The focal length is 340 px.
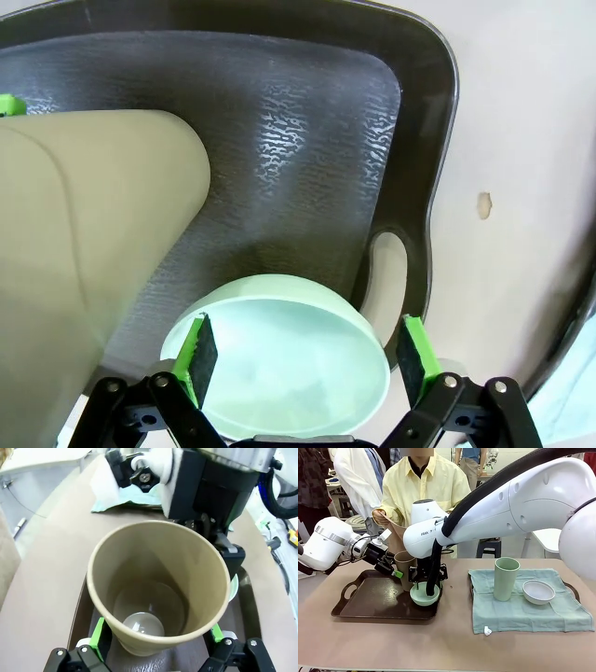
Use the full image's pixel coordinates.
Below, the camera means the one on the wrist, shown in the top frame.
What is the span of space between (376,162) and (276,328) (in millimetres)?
100

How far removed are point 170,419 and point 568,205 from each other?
230 mm

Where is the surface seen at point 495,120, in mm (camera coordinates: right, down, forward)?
(103, -58, 152)

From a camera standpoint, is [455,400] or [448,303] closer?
[455,400]

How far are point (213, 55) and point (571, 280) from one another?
0.27 metres

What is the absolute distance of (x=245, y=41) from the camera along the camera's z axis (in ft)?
0.48

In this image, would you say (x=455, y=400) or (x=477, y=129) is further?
(x=477, y=129)

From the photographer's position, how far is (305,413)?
0.17m

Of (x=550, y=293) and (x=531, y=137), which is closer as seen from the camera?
(x=531, y=137)

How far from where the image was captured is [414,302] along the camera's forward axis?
0.16 m

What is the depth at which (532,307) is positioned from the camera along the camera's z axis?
0.19m

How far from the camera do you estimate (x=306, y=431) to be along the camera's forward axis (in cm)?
17.0

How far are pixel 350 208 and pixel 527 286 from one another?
13.4cm

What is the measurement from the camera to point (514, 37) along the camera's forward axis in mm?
133

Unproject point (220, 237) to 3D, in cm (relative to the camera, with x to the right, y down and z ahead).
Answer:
(-4.4, 0.3, 18.4)

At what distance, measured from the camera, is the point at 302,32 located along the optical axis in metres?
0.14

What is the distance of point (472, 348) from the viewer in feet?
0.69

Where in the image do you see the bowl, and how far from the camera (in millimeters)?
(290,346), 179 millimeters
